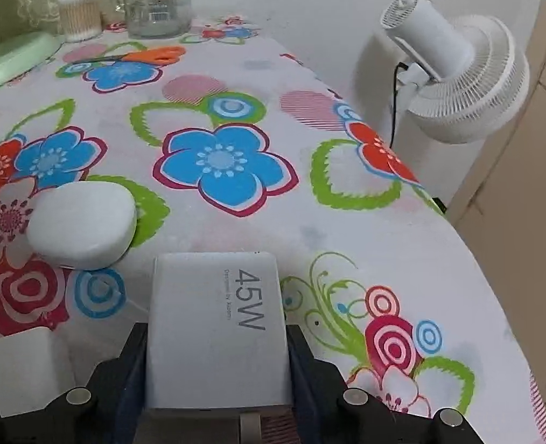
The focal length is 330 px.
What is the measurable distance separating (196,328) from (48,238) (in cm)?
8.3

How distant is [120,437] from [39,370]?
0.04 metres

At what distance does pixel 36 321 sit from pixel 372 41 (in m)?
0.73

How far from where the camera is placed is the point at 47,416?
54 mm

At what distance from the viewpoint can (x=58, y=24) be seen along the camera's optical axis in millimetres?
367

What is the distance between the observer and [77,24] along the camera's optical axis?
334mm

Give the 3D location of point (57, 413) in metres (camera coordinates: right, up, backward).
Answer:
(-0.050, -0.045, -0.057)

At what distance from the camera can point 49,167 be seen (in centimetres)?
17.2

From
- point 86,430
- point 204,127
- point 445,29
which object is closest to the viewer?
point 86,430

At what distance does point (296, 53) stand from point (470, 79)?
32.4cm

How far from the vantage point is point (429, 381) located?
0.395 feet

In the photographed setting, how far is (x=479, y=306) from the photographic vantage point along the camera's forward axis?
15.0 cm

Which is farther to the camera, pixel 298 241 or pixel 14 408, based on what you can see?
pixel 298 241

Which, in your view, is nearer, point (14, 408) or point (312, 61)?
point (14, 408)

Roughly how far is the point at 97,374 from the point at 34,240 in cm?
8.2

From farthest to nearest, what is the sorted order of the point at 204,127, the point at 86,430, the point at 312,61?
the point at 312,61 → the point at 204,127 → the point at 86,430

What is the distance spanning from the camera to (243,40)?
1.152 feet

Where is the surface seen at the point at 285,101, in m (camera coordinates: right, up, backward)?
(0.012, 0.096, -0.254)

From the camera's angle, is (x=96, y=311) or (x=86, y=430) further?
(x=96, y=311)

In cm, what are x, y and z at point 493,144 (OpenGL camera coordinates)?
(75.5, 27.1, -92.0)

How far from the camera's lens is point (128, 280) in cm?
13.1

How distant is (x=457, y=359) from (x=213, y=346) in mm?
115

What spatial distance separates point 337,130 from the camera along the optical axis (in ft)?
0.77
